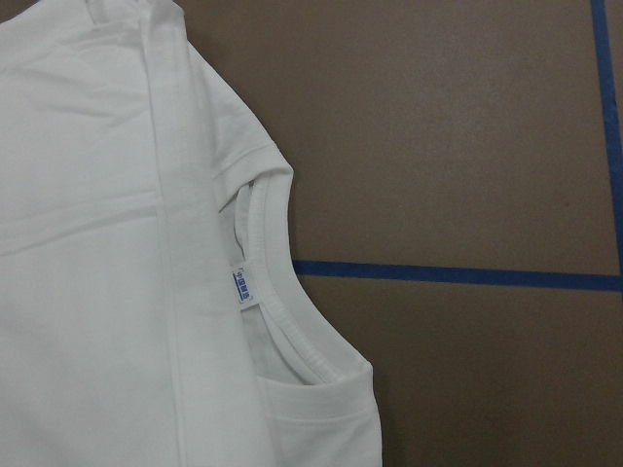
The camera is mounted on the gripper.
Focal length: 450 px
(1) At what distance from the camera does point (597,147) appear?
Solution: 307mm
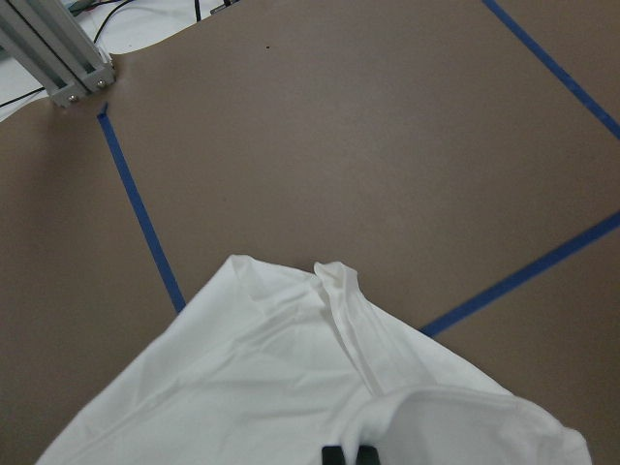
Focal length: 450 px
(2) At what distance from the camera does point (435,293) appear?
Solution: 351mm
